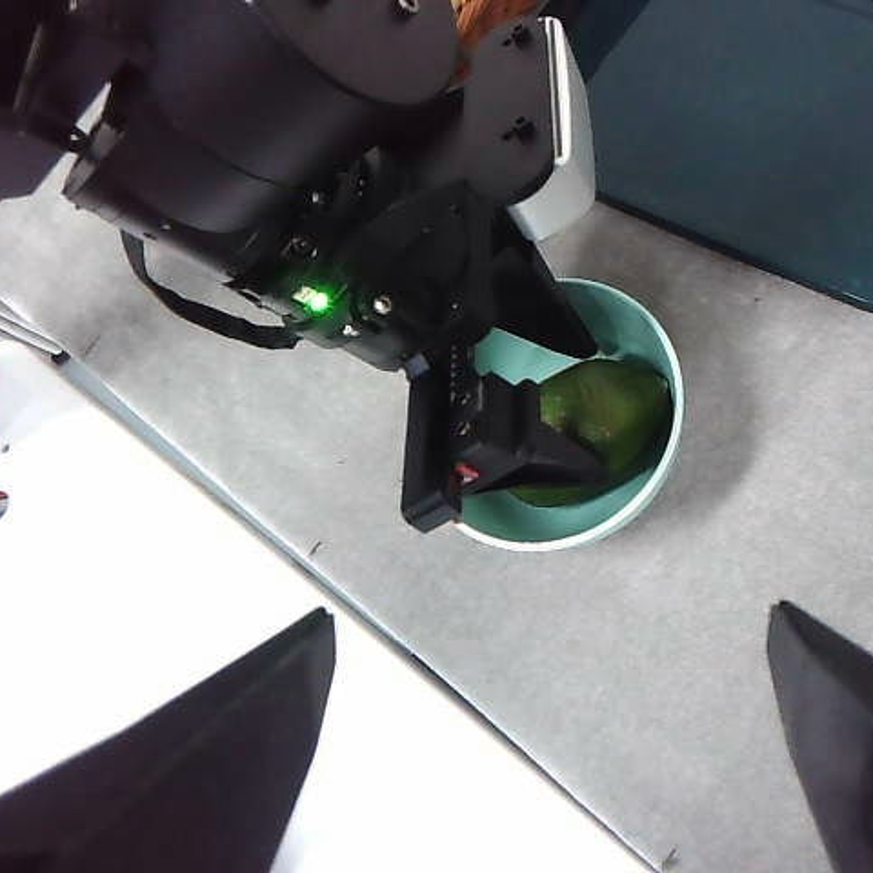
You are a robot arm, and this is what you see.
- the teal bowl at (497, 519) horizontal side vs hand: Left.
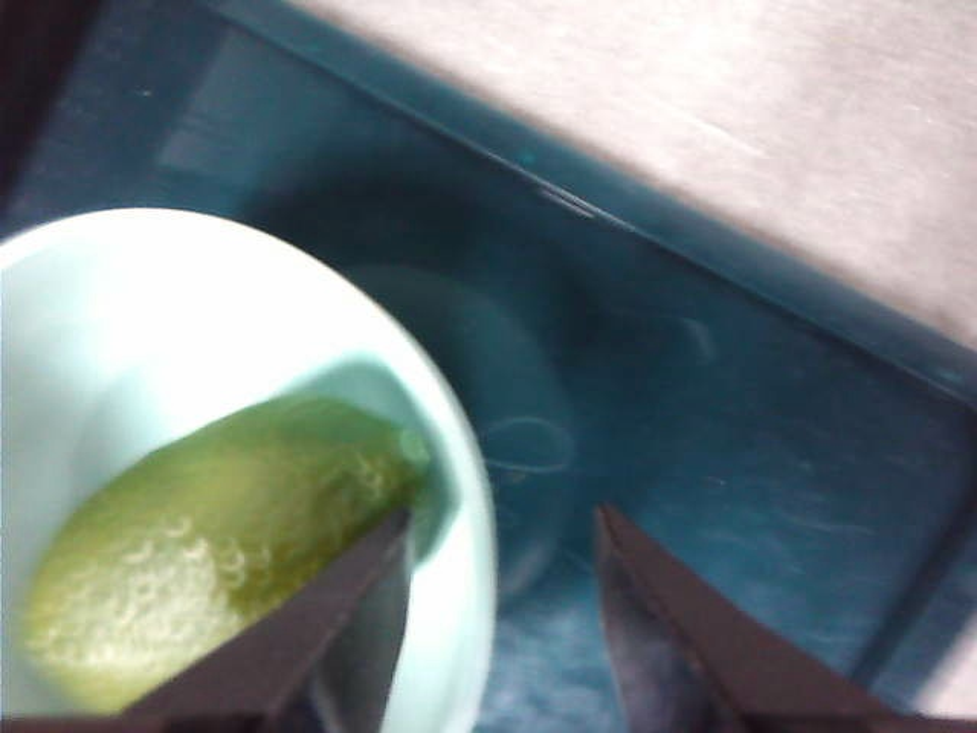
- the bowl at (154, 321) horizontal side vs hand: Left.
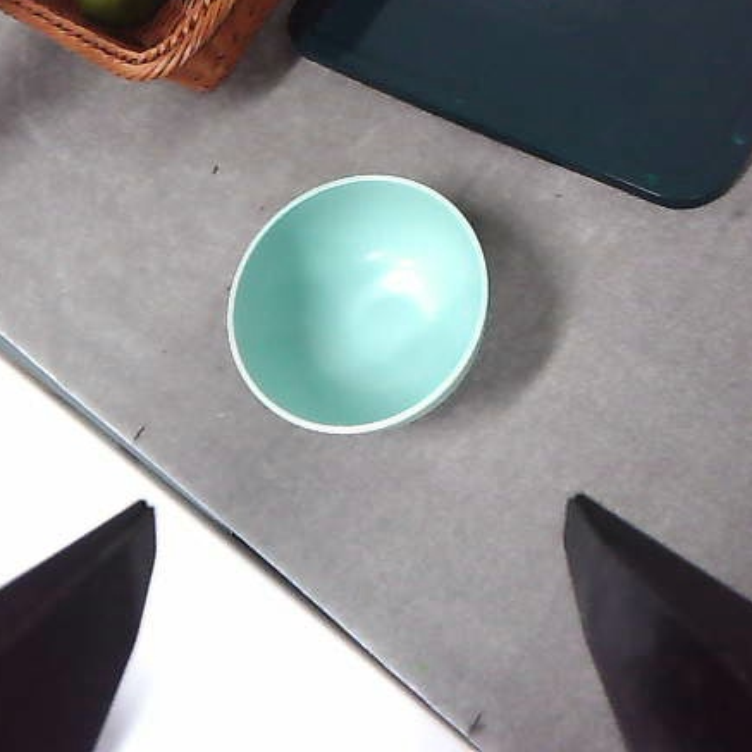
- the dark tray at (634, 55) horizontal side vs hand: Right.
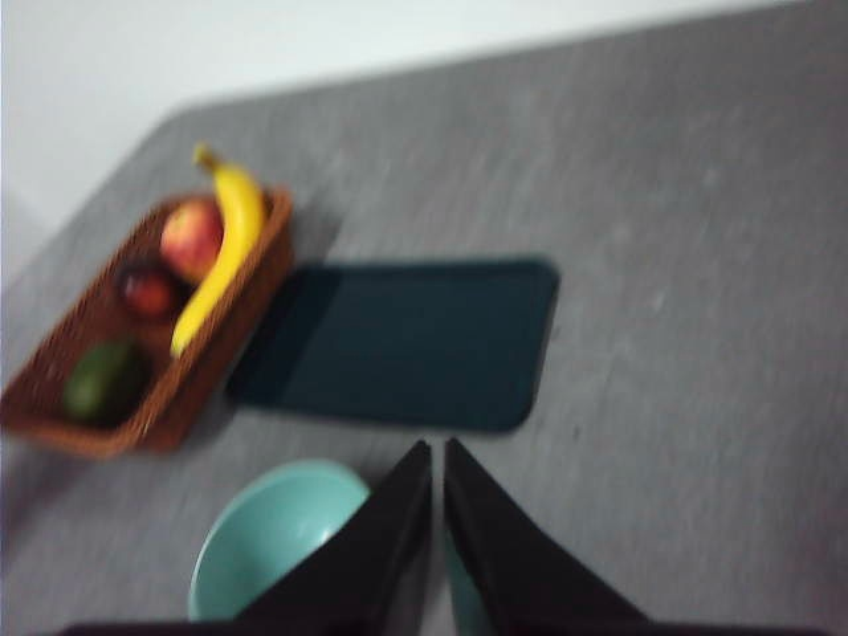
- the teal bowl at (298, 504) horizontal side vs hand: Left.
